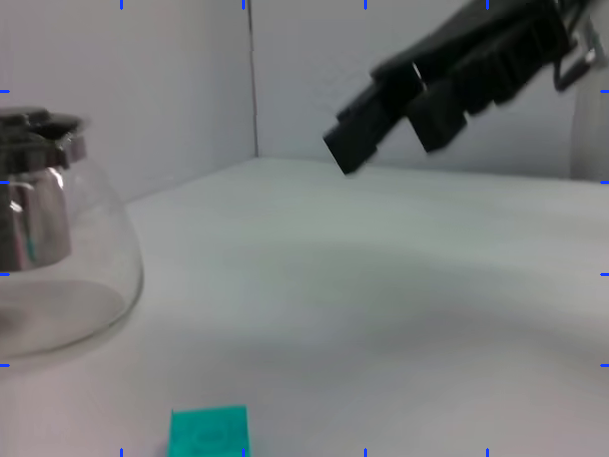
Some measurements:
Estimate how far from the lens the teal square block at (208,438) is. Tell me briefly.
The teal square block at (208,438) lies at roughly 244 mm from the camera.
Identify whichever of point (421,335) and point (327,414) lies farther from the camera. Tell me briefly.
Ranking point (421,335) and point (327,414) by depth, the farther comes out as point (421,335).
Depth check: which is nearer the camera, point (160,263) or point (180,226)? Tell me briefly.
Comparing point (160,263) with point (180,226), the nearer to the camera is point (160,263).
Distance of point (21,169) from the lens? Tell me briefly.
Seen from the camera, point (21,169) lies at a depth of 302 mm.
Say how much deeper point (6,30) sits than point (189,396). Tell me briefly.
Measured from the camera, point (6,30) sits behind point (189,396) by 182 mm.
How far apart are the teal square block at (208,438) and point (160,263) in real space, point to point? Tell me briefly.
Measured in 3D, the distance from the teal square block at (208,438) to point (160,263) is 236 mm.
